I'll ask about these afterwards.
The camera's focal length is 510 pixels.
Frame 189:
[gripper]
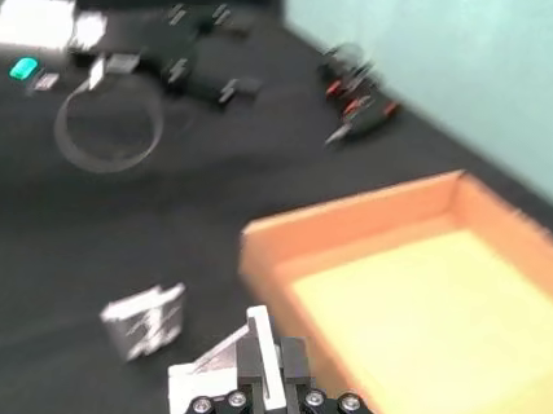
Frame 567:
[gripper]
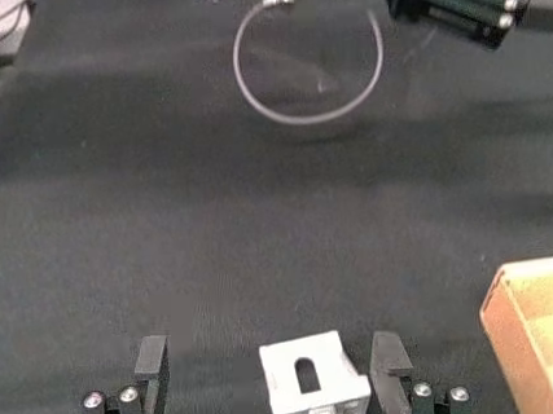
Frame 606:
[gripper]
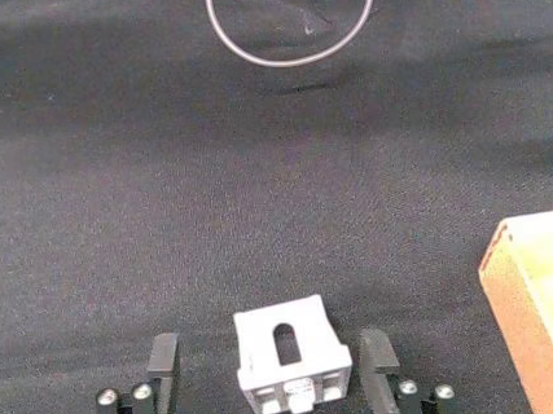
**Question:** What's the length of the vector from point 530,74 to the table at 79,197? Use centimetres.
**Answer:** 24.6 centimeters

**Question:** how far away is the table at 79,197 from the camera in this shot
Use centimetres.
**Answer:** 25.4 centimeters

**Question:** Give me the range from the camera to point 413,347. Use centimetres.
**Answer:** 20.4 centimeters

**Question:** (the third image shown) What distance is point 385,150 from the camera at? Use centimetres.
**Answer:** 25.7 centimeters

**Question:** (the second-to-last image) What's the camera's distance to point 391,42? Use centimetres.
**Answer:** 37.1 centimeters

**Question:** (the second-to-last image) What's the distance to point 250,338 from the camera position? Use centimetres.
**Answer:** 24.0 centimeters

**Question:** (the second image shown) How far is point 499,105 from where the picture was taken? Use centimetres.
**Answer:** 32.6 centimeters

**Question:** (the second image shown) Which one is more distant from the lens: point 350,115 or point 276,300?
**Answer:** point 350,115

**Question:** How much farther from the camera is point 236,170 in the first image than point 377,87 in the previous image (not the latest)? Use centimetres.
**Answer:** 12.7 centimeters

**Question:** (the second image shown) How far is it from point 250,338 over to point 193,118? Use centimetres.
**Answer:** 15.8 centimeters

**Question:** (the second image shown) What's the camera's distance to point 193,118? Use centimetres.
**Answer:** 33.4 centimeters

